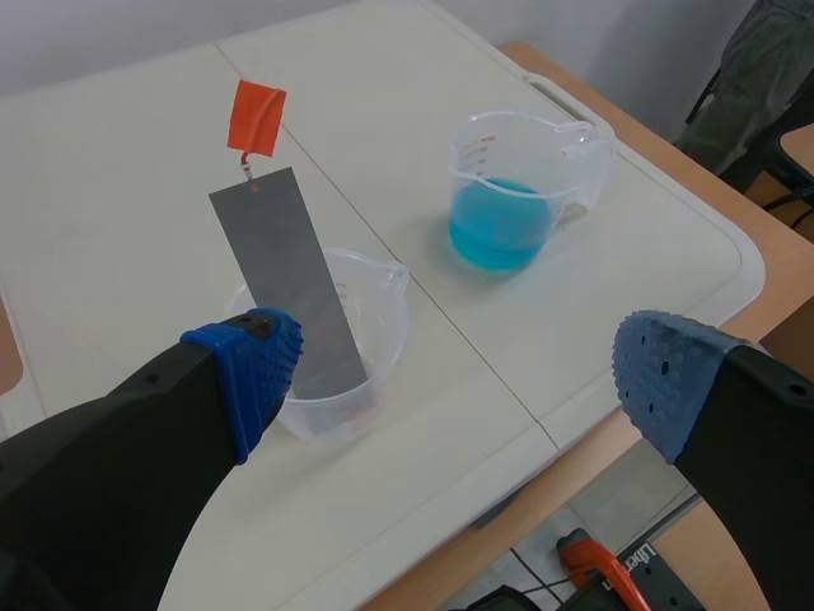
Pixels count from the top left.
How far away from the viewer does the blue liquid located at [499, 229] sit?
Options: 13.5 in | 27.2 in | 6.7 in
13.5 in

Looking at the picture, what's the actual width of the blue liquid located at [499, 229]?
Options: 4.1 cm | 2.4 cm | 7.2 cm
7.2 cm

